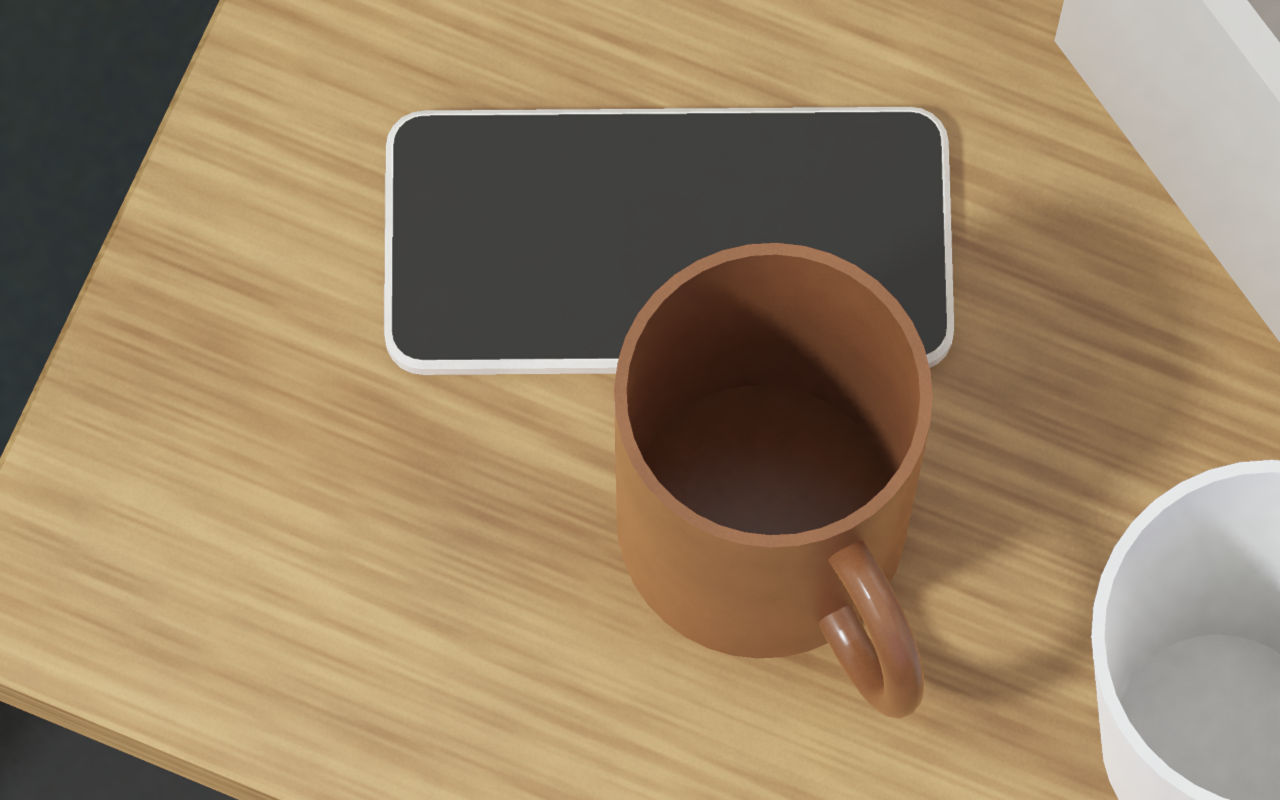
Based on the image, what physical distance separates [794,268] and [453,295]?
0.430 ft

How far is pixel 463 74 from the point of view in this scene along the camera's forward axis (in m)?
1.225

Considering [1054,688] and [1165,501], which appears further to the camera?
[1054,688]

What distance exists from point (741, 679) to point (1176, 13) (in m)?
0.208

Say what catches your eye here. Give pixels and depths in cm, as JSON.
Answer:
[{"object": "phone", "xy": [633, 209], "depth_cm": 120.4}]

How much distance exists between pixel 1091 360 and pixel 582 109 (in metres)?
0.154

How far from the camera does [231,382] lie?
1199mm

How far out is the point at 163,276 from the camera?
1.207m

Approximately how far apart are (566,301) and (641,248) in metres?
0.025

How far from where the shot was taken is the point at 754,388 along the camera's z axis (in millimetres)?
1194

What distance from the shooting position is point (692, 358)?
3.784 ft

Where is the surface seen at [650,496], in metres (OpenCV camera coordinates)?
(0.003, 0.023, 1.079)

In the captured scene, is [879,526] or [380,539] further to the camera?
[380,539]

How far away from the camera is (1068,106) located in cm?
122.2

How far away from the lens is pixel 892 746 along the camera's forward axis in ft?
3.836

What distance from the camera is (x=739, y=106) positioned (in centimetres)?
122.2

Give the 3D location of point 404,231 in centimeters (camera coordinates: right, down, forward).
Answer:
(-6.3, -4.5, 120.2)
